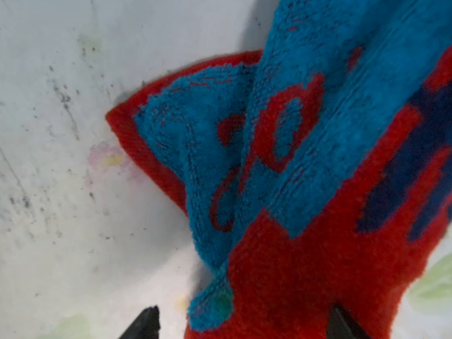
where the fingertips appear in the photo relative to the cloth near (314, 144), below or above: Below.
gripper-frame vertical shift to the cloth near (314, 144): 59 millimetres up.
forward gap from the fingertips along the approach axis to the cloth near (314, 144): 15 millimetres.
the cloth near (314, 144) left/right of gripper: Right.
